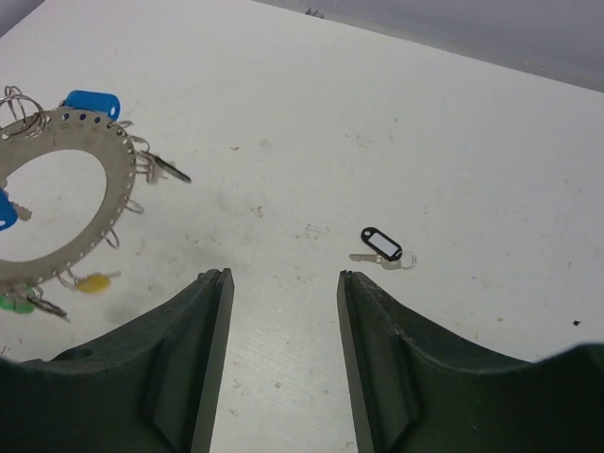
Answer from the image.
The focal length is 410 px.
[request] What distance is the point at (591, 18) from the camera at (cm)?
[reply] 52.1 centimetres
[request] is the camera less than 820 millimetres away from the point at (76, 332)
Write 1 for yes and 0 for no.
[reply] 1
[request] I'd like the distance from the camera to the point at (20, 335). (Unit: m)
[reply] 0.392 metres
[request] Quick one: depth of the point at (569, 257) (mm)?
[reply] 427 millimetres
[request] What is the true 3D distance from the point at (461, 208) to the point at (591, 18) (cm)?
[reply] 31.5 centimetres
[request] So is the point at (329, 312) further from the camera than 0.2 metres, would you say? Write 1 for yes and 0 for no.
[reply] 1
